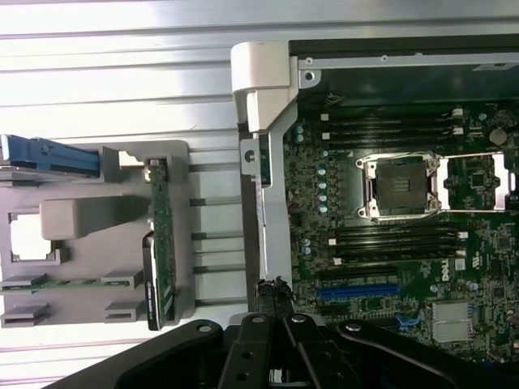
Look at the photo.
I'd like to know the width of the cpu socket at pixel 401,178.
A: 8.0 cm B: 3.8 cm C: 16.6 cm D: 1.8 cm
A: 8.0 cm
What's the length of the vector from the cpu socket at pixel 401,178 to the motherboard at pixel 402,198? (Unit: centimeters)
2.2 cm
